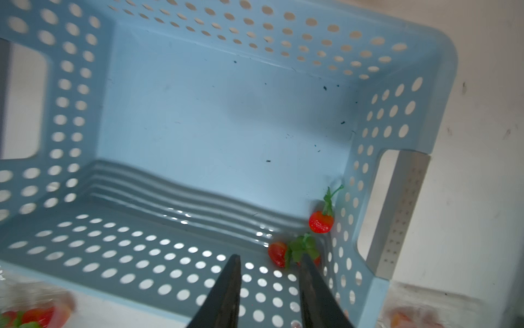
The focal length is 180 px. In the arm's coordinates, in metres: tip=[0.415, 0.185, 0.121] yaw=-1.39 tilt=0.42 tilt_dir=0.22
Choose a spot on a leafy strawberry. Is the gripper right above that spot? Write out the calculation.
Leafy strawberry: at (321, 219)
Going straight down, the gripper lands at: (265, 208)
Offset right in the image ≈ 0.056 m
Offset up in the image ≈ -0.006 m
Image right, in the arm's axes = (cos(yaw), sin(yaw)) = (cos(-1.39), sin(-1.39)) = (0.180, -0.984)
Image up, in the arm's axes = (-sin(yaw), cos(yaw)) = (0.984, 0.180)
Move = offset right × image right + offset up × image up = 0.056 × (0.180, -0.984) + (-0.006) × (0.984, 0.180) = (0.004, -0.056) m
New position = tip + move = (0.415, 0.185) + (0.004, -0.056) = (0.419, 0.129) m
Distance to move = √(0.004² + (-0.056)²) = 0.056 m
Lined up (within 0.02 m)? 0.056 ≥ 0.02, so no
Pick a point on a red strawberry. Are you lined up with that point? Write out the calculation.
Red strawberry: at (277, 249)
Going straight down, the gripper lands at: (265, 208)
Offset right in the image ≈ 0.012 m
Offset up in the image ≈ -0.038 m
Image right, in the arm's axes = (cos(yaw), sin(yaw)) = (cos(-1.39), sin(-1.39)) = (0.180, -0.984)
Image up, in the arm's axes = (-sin(yaw), cos(yaw)) = (0.984, 0.180)
Move = offset right × image right + offset up × image up = 0.012 × (0.180, -0.984) + (-0.038) × (0.984, 0.180) = (-0.035, -0.019) m
New position = tip + move = (0.415, 0.185) + (-0.035, -0.019) = (0.380, 0.166) m
Distance to move = √((-0.035)² + (-0.019)²) = 0.040 m
Lined up (within 0.02 m)? 0.040 ≥ 0.02, so no
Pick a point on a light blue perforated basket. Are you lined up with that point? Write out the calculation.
Light blue perforated basket: at (215, 108)
Going straight down, the gripper lands at: (265, 208)
Offset right in the image ≈ -0.054 m
Offset up in the image ≈ 0.099 m
Image right, in the arm's axes = (cos(yaw), sin(yaw)) = (cos(-1.39), sin(-1.39)) = (0.180, -0.984)
Image up, in the arm's axes = (-sin(yaw), cos(yaw)) = (0.984, 0.180)
Move = offset right × image right + offset up × image up = -0.054 × (0.180, -0.984) + 0.099 × (0.984, 0.180) = (0.088, 0.071) m
New position = tip + move = (0.415, 0.185) + (0.088, 0.071) = (0.503, 0.256) m
Distance to move = √(0.088² + 0.071²) = 0.113 m
Lined up (within 0.02 m)? 0.113 ≥ 0.02, so no
